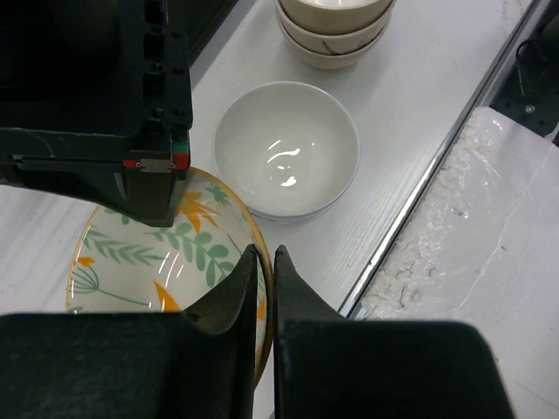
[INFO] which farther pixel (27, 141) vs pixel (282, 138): pixel (282, 138)
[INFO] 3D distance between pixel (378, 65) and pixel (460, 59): 96 mm
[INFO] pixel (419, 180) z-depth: 378 mm
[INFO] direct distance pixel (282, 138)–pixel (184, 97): 196 mm
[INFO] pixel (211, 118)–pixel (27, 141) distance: 318 mm
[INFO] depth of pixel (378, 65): 395 mm
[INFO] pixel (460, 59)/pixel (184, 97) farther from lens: pixel (460, 59)
